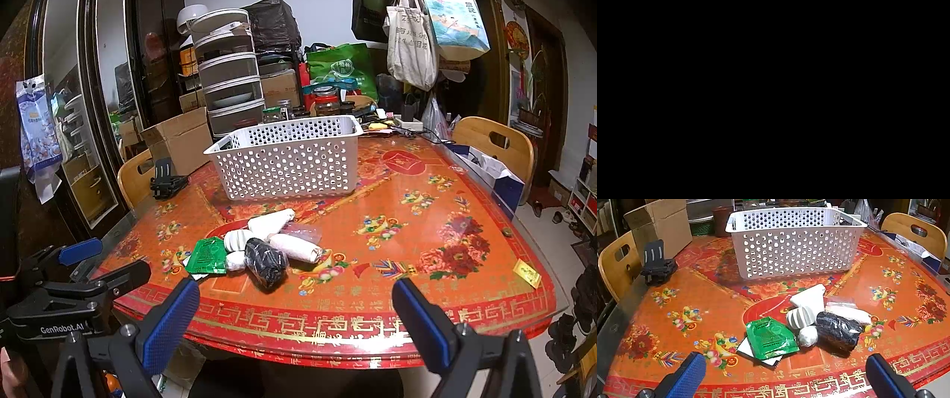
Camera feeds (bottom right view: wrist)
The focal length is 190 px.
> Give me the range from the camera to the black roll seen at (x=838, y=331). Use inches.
9.9 in or so.
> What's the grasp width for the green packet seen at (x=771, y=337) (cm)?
Close to 6.4 cm.
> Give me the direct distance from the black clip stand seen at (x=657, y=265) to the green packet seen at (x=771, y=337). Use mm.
Straight line: 368 mm.
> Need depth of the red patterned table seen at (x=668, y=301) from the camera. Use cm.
35.8 cm, roughly.
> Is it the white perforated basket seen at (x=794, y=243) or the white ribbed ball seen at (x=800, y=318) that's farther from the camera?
Looks like the white perforated basket.
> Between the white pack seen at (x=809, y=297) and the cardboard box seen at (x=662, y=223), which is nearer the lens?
Pretty sure it's the white pack.
